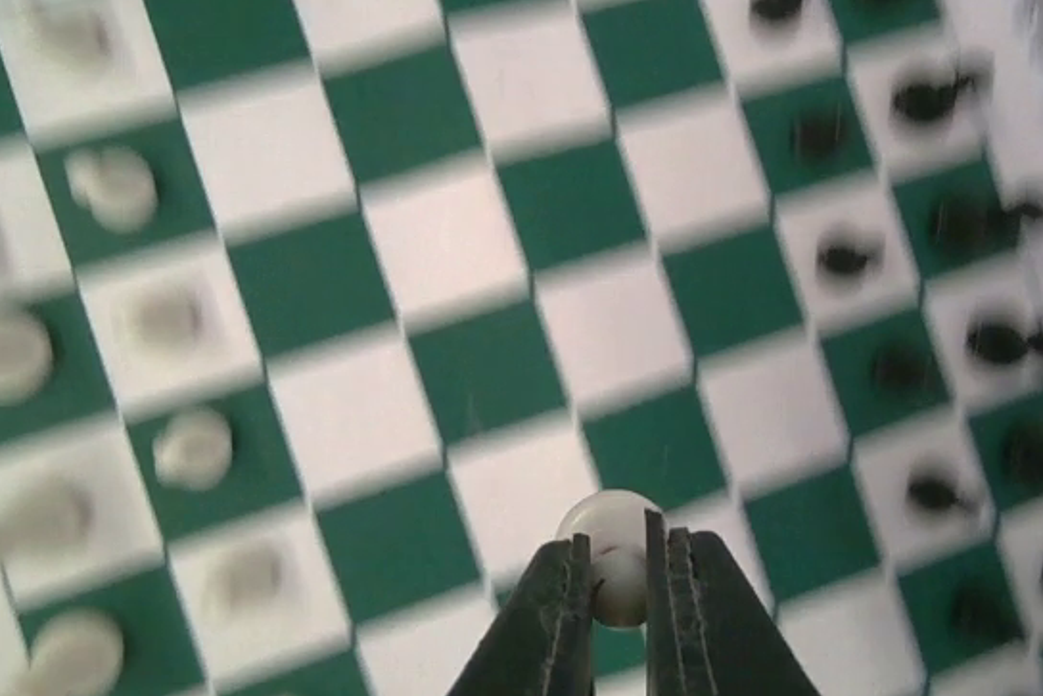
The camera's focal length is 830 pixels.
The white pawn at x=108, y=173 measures 0.022 m across.
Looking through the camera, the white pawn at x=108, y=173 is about 0.210 m away.
